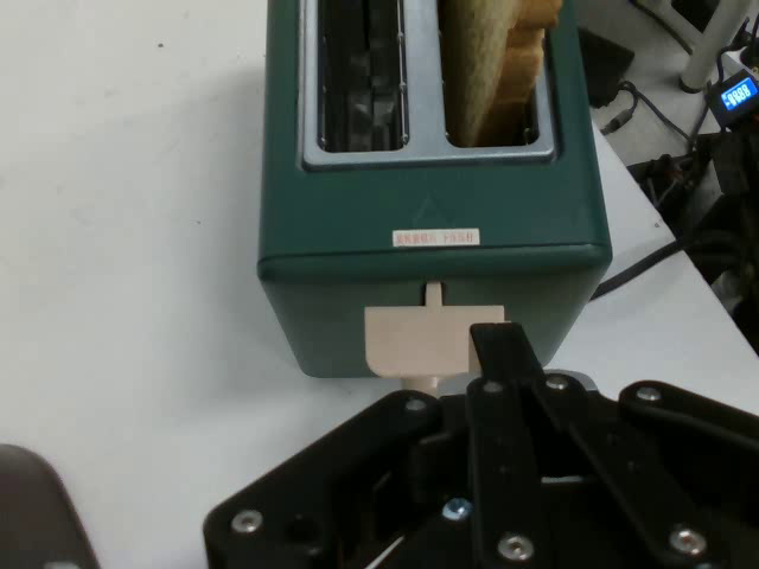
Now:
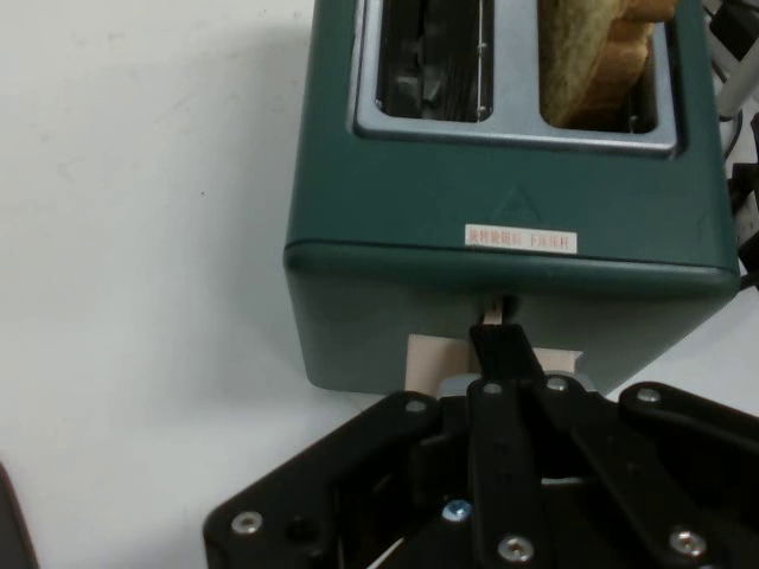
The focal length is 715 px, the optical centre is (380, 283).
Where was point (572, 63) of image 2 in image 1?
[477, 90]
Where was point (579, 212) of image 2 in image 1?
[482, 212]
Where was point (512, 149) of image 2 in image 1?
[426, 168]
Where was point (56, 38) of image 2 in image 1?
[58, 100]
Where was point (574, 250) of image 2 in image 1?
[477, 242]
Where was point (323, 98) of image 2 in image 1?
[276, 143]
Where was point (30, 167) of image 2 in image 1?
[49, 216]
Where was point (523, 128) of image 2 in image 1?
[434, 150]
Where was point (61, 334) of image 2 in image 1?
[90, 355]
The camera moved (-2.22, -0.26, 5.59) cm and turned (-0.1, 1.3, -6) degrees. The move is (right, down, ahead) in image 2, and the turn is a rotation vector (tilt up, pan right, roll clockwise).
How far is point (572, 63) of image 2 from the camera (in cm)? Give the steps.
In image 1: (477, 90)
Lens distortion: small
With the camera's turn undone = (477, 90) rotated by (0.1, -1.3, 6) degrees = (480, 100)
Parallax in x = 480 − 572 = -92 px
Pixels from centre = 480 − 380 = 100 px
Depth = (focal length × move right − pixels from centre × move ahead) / parallax = (715 × (-2.22) − 100 × 5.59) / (-92) = (-1587.3 − 559) / (-92) = -2146.3 / (-92) = 23.3 cm
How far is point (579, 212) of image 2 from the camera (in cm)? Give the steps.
In image 1: (482, 212)
Lens distortion: small
With the camera's turn undone = (482, 212) rotated by (0.1, -1.3, 6) degrees = (472, 221)
Parallax in x = 472 − 579 = -107 px
Pixels from centre = 472 − 380 = 92 px
Depth = (focal length × move right − pixels from centre × move ahead) / parallax = (715 × (-2.22) − 92 × 5.59) / (-107) = (-1587.3 − 514.28) / (-107) = -2101.58 / (-107) = 19.6 cm
